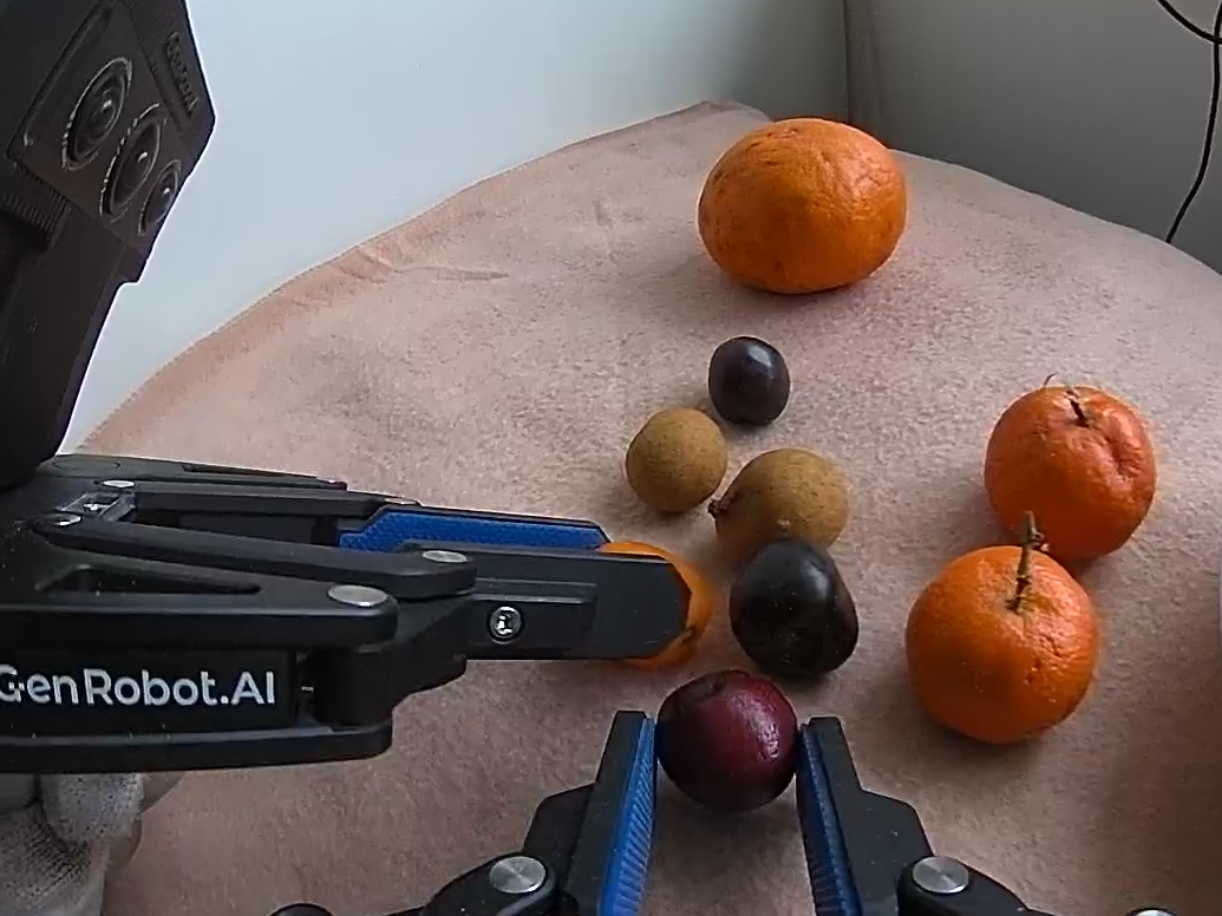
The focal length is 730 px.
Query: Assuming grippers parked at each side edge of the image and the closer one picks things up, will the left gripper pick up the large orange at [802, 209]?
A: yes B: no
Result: B
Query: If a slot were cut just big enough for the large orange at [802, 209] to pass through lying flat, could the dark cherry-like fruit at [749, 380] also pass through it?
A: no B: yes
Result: B
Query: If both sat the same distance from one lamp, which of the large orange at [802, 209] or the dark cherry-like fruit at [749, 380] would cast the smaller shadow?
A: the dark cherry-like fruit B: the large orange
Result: A
